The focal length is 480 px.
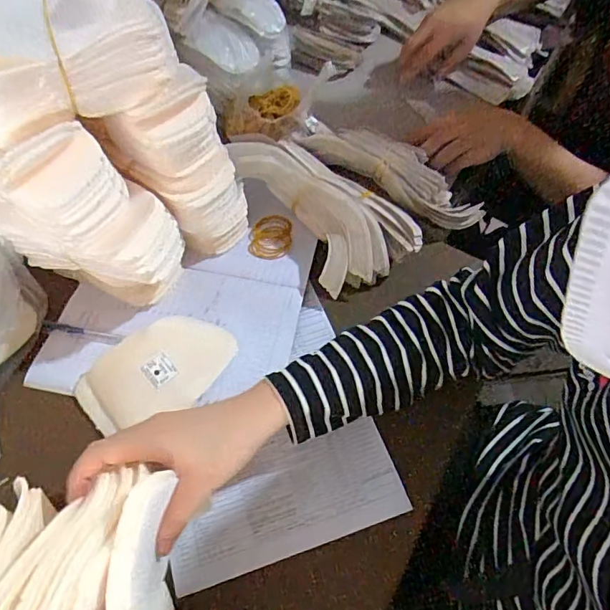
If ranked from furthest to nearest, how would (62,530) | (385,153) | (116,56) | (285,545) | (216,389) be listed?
1. (385,153)
2. (216,389)
3. (285,545)
4. (116,56)
5. (62,530)

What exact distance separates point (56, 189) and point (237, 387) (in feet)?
0.78

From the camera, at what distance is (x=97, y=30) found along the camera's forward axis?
0.34 meters

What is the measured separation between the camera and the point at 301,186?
55.3cm

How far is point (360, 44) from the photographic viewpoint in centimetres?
80.9

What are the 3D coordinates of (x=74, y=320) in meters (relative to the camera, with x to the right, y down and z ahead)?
(-0.245, 0.017, 0.508)

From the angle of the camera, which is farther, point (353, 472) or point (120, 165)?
point (120, 165)

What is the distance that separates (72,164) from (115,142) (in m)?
0.10

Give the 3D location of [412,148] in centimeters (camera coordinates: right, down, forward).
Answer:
(13.5, -19.7, 61.4)

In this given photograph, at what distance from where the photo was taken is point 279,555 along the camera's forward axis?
0.39 meters

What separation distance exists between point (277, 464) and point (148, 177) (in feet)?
0.98

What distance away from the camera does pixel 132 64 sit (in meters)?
0.37

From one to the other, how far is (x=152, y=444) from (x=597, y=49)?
2.825ft

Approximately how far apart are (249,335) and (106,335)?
15.0 centimetres

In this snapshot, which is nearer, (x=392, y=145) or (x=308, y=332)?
(x=308, y=332)

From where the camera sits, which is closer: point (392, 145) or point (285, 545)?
point (285, 545)

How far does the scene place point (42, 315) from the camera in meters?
0.51

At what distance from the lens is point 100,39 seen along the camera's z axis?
0.34 meters

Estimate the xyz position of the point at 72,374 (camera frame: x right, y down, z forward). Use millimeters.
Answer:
(-232, 70, 475)

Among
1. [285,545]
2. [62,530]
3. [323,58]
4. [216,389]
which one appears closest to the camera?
[62,530]

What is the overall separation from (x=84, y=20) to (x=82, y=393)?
0.31 metres

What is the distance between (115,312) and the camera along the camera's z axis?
519 mm

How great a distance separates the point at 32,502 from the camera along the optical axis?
1.148ft
